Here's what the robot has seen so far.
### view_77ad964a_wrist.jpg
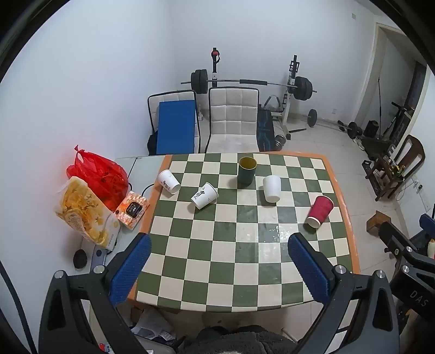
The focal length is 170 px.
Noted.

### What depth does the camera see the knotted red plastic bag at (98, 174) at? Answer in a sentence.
From the lens, the knotted red plastic bag at (98, 174) is about 53.4 centimeters away.

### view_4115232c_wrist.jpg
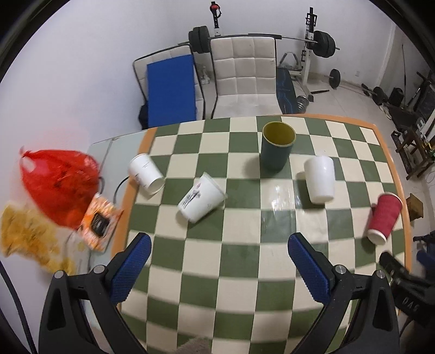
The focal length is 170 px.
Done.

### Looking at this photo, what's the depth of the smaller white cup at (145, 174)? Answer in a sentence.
Relative to the camera, the smaller white cup at (145, 174) sits at a depth of 36.8 centimeters.

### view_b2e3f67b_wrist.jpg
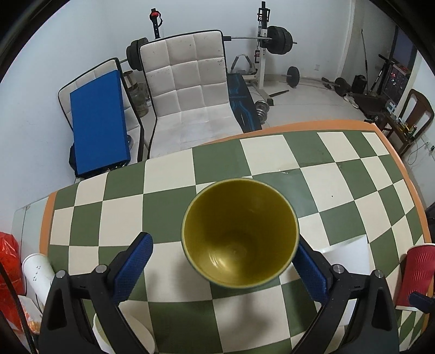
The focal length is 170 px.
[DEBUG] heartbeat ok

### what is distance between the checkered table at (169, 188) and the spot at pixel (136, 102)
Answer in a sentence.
Going straight from the checkered table at (169, 188) to the spot at pixel (136, 102) covers 171.8 centimeters.

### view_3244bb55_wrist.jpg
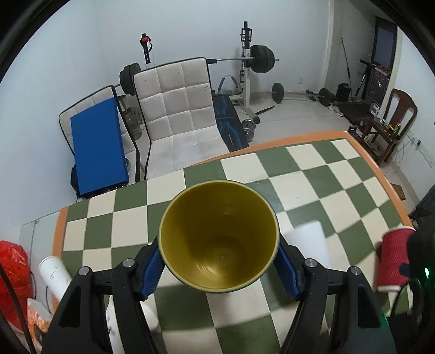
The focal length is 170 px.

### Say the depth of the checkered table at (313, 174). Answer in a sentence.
The range from the camera to the checkered table at (313, 174) is 31.2 centimeters.

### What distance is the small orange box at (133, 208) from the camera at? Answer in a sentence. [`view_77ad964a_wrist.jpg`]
The distance between the lens and the small orange box at (133, 208) is 57.4 centimeters.

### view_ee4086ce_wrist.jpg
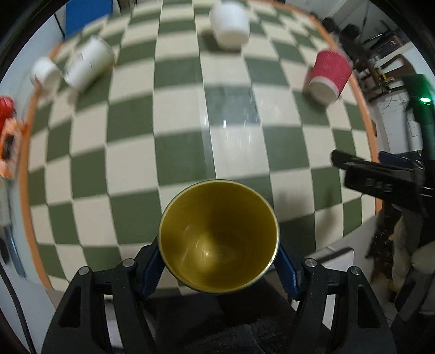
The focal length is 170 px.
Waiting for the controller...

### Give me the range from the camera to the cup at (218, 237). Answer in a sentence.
The cup at (218, 237) is at a depth of 12.8 centimeters.

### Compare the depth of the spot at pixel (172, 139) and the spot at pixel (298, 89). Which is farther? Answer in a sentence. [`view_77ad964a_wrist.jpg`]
Between the spot at pixel (298, 89) and the spot at pixel (172, 139), the one that lies farther from the camera is the spot at pixel (298, 89).

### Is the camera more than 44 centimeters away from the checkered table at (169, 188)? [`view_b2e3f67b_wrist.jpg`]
Nope

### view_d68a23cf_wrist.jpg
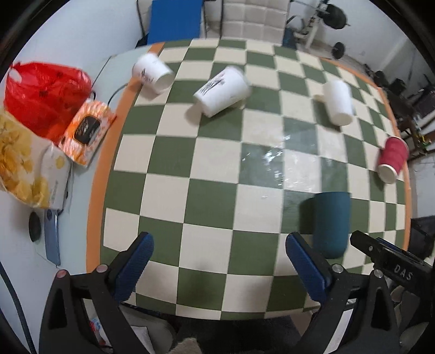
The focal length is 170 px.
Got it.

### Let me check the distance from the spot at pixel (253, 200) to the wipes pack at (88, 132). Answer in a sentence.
The real-world distance between the spot at pixel (253, 200) and the wipes pack at (88, 132) is approximately 33.8 centimeters.

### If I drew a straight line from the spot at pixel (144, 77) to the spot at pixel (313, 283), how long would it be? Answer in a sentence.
The 3D distance between the spot at pixel (144, 77) and the spot at pixel (313, 283) comes to 39.4 centimeters.

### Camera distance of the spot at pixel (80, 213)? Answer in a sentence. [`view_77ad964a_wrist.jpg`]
In camera coordinates, the spot at pixel (80, 213) has a depth of 36.8 centimeters.

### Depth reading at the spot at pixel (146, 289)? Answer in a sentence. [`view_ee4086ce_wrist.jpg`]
The range from the camera to the spot at pixel (146, 289) is 6.3 centimeters.

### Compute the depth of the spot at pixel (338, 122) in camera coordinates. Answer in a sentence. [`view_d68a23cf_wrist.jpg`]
The spot at pixel (338, 122) sits 27.4 centimeters from the camera.

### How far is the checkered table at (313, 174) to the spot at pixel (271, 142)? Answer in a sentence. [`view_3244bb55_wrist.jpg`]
Taking depth into account, the checkered table at (313, 174) and the spot at pixel (271, 142) are 13.0 centimeters apart.

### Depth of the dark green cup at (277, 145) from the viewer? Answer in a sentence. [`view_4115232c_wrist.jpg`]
The z-distance from the camera to the dark green cup at (277, 145) is 29.8 centimeters.

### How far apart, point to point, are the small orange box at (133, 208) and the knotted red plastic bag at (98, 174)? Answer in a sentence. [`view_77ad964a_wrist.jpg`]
Going straight from the small orange box at (133, 208) to the knotted red plastic bag at (98, 174) covers 20.3 centimeters.

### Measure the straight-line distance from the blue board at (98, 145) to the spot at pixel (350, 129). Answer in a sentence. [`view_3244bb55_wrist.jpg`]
The blue board at (98, 145) and the spot at pixel (350, 129) sit about 250.2 centimeters from each other.

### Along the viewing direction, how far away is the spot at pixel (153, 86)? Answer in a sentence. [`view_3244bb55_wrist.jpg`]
The scene depth at the spot at pixel (153, 86) is 68.7 centimeters.

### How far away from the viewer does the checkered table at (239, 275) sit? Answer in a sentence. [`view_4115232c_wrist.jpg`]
The camera is separated from the checkered table at (239, 275) by 29.9 centimeters.

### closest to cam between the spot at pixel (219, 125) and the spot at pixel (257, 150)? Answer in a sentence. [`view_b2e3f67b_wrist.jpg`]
Depth-wise, of the spot at pixel (219, 125) and the spot at pixel (257, 150), the nearer is the spot at pixel (257, 150).

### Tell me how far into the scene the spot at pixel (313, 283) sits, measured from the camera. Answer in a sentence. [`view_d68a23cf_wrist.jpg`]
The distance between the lens and the spot at pixel (313, 283) is 6.6 centimeters.

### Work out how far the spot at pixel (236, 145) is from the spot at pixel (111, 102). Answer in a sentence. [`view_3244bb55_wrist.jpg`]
The direct distance between the spot at pixel (236, 145) and the spot at pixel (111, 102) works out to 92.7 centimeters.

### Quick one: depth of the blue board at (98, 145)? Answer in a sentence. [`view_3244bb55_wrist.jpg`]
The blue board at (98, 145) has a depth from the camera of 62.7 centimeters.

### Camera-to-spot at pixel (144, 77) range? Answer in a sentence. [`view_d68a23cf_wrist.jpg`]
Measured from the camera, the spot at pixel (144, 77) is 26.7 centimeters away.

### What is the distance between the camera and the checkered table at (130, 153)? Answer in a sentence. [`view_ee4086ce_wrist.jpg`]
In camera coordinates, the checkered table at (130, 153) has a depth of 20.7 centimeters.

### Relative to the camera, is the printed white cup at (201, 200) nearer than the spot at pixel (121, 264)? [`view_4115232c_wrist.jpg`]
Nope

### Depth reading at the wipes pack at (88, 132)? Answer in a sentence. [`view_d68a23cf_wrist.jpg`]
Along the camera's viewing axis, the wipes pack at (88, 132) is 24.1 centimeters out.

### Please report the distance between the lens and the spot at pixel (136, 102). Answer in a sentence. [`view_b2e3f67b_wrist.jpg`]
The distance between the lens and the spot at pixel (136, 102) is 146.7 centimeters.

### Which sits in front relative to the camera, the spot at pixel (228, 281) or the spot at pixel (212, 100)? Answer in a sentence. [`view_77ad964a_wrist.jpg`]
Of the spot at pixel (228, 281) and the spot at pixel (212, 100), the shallower in depth is the spot at pixel (228, 281).

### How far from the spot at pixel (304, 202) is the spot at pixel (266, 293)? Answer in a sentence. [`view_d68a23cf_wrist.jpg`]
The actual distance between the spot at pixel (266, 293) and the spot at pixel (304, 202) is close to 17.2 centimeters.

